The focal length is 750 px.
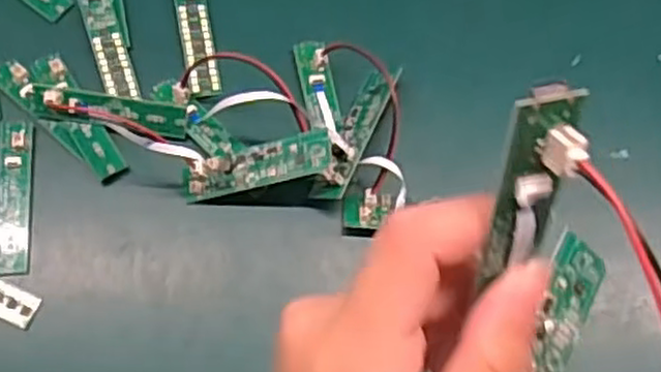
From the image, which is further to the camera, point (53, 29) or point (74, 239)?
point (53, 29)

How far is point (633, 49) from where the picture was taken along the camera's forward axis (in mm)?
427

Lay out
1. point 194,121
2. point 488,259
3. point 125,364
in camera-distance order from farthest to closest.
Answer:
point 194,121 → point 125,364 → point 488,259

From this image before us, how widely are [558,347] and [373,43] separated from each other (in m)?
0.226

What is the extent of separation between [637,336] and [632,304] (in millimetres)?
15

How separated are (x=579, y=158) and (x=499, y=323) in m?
0.047

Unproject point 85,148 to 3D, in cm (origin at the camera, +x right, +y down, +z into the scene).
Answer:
(-13.0, -2.0, 38.7)

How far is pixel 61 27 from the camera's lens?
417 millimetres

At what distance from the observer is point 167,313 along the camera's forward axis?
1.200ft

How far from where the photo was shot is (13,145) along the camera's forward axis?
38.8 centimetres

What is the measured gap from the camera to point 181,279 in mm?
371

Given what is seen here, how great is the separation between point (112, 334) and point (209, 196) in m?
0.084

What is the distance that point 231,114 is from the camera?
40.2 centimetres

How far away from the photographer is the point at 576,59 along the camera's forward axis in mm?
425

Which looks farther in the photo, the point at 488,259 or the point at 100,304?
the point at 100,304

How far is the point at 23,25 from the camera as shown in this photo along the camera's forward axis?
0.415m

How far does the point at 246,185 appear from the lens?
14.73 inches

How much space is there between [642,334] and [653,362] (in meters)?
0.014

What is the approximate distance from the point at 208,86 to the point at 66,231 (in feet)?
0.359

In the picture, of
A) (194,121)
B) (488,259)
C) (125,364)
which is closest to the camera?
(488,259)

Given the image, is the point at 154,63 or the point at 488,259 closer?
the point at 488,259

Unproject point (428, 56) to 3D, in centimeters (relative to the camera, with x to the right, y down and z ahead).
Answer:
(5.3, -7.1, 42.1)

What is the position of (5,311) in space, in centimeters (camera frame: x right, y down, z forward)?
(-16.1, 6.2, 35.7)
